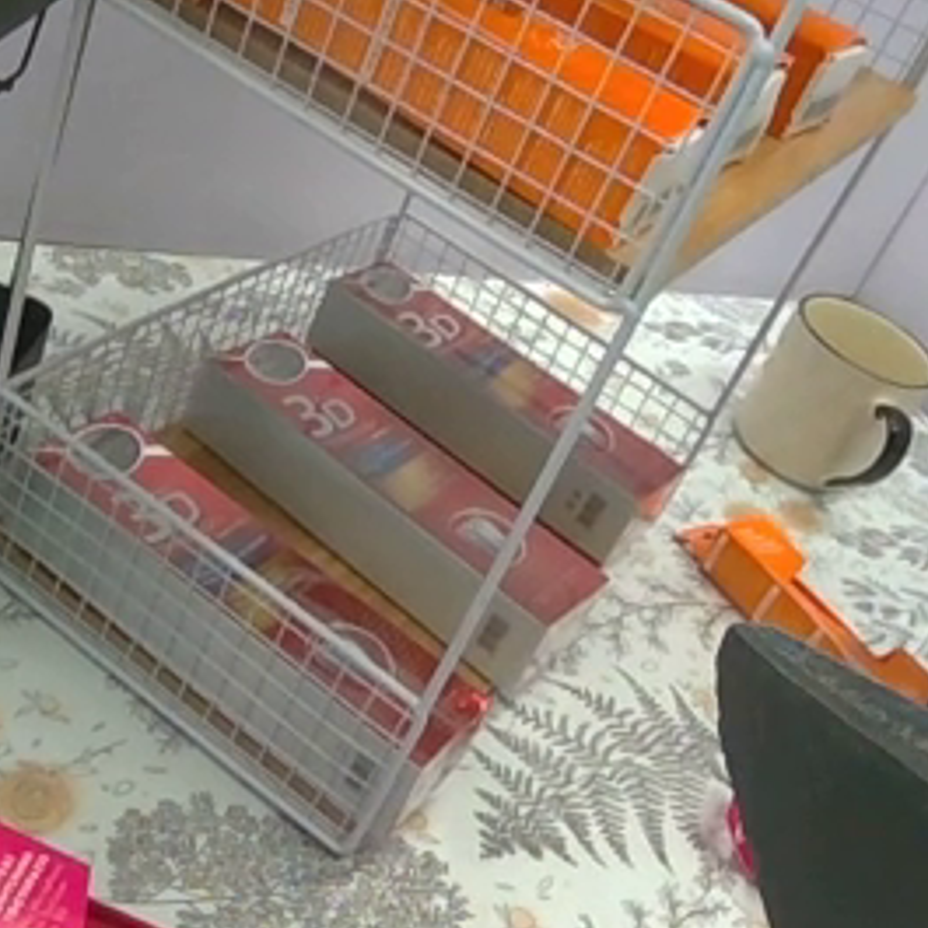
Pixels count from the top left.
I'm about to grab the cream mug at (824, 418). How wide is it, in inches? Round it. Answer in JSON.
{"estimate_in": 4}

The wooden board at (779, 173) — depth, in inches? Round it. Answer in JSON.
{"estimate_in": 17}

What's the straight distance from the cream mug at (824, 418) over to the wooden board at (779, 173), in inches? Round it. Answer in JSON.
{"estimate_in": 15}

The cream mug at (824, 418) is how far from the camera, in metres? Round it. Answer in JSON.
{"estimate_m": 0.78}

